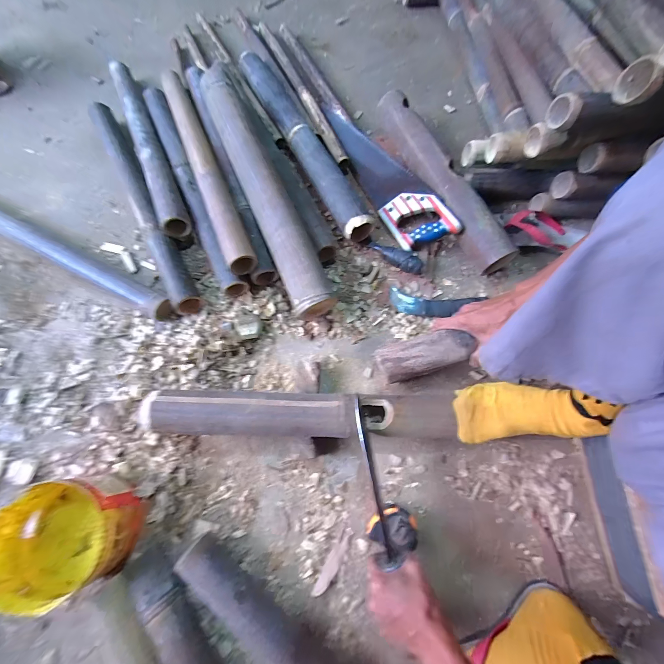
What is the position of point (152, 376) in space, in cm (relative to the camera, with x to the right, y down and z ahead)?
(-32.3, 8.0, 53.5)

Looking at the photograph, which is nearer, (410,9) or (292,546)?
(292,546)

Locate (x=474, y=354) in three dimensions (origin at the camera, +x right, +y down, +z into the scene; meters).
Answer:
(0.226, 0.035, 0.470)

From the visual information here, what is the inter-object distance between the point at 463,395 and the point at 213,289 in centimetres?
50.7

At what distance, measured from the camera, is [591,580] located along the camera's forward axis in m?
0.45

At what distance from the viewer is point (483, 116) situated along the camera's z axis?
2.405ft

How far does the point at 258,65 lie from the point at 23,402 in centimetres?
94.1

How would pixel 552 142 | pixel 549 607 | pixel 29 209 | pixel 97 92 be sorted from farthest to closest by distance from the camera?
pixel 97 92 → pixel 29 209 → pixel 552 142 → pixel 549 607

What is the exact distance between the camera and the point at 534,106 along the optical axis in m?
0.59

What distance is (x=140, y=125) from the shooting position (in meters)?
0.69

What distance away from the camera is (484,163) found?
0.62 metres

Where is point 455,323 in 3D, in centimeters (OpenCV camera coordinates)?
(19.9, -1.5, 47.7)

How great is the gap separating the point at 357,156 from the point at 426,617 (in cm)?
81.3

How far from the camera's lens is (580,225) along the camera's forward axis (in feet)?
2.08

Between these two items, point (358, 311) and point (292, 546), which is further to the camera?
point (358, 311)

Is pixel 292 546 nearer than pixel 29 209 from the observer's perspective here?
Yes

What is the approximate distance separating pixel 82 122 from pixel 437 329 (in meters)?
1.05

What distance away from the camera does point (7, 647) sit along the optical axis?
1.381 ft

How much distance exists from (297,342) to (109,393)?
350mm

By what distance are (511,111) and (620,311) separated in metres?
0.67

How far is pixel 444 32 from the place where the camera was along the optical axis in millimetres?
885

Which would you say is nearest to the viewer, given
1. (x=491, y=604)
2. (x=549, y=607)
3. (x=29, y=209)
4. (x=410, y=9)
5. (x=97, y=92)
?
(x=549, y=607)

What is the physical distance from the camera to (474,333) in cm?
46.4
